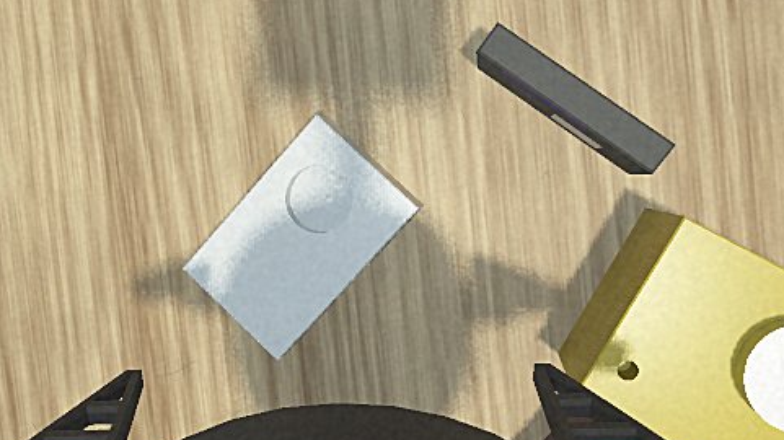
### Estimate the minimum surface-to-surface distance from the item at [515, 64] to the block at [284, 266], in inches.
1.8 inches

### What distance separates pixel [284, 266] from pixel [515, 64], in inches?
3.8 inches

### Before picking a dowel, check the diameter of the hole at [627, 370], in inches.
0.2 inches

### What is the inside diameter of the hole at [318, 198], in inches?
0.9 inches

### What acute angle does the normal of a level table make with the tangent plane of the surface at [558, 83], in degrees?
90 degrees

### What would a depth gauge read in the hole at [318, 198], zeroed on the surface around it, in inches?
0.3 inches

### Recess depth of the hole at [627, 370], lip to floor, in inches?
0.4 inches

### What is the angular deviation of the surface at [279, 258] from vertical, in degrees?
90 degrees

